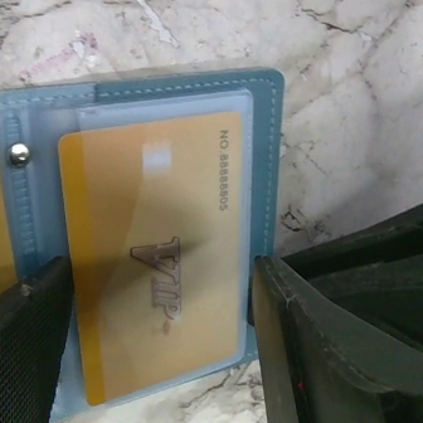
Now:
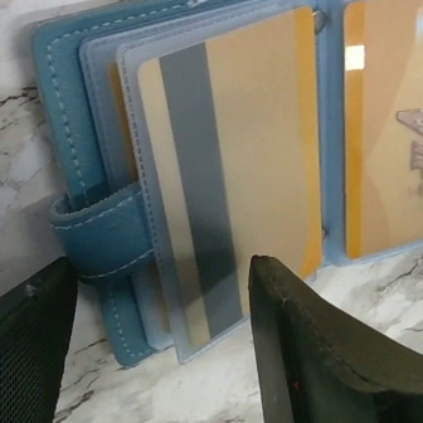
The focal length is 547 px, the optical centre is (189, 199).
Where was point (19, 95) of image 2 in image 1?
out of view
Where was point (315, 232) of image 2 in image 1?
hidden
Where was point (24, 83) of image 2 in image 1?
out of view
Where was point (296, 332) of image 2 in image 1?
on the gripper
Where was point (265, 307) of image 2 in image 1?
on the gripper
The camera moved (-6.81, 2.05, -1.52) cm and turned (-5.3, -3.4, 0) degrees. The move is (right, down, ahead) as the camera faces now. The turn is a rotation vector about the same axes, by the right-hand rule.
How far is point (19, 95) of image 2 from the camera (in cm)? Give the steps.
Match in image 1: out of view, so can't triangulate
Estimated depth ≈ 12.6 cm
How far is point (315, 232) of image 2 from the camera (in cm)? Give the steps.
Match in image 1: hidden, so can't triangulate
Estimated depth ≈ 17.3 cm
